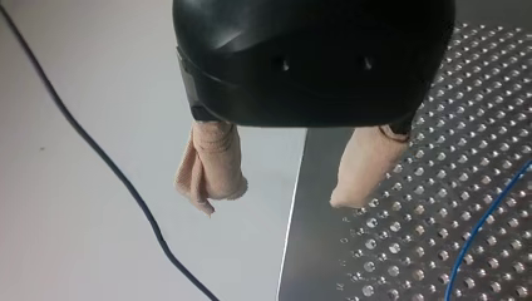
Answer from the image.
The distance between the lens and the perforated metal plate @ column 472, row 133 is 390 mm.
